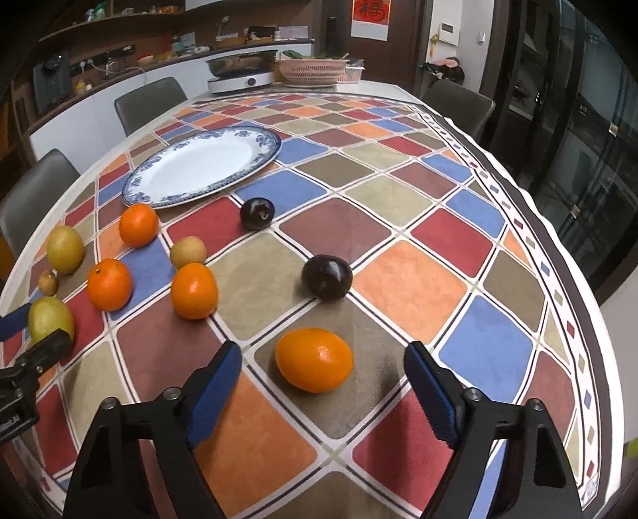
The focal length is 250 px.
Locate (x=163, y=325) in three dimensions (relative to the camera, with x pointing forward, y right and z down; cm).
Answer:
(13.4, -10.4, 3.3)

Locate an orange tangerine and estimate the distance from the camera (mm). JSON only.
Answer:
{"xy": [315, 359], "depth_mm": 103}

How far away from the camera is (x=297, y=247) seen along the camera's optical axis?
7.01 inches

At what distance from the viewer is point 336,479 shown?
0.088 meters

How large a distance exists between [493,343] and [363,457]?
0.112 m

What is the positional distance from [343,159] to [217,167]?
151 millimetres

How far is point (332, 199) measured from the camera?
218 millimetres

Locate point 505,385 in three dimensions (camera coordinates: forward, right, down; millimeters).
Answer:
(115, 118, 71)

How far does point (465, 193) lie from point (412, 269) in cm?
16.2

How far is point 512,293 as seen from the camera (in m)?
0.161

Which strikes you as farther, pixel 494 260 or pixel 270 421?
pixel 494 260

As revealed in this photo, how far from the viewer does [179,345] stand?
12.7 centimetres

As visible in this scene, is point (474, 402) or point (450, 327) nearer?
point (474, 402)

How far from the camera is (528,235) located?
0.699 ft

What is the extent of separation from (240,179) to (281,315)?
5.69 inches

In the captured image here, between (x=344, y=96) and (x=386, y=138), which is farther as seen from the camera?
(x=344, y=96)

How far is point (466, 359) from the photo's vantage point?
128 millimetres

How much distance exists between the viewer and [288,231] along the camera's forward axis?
189mm
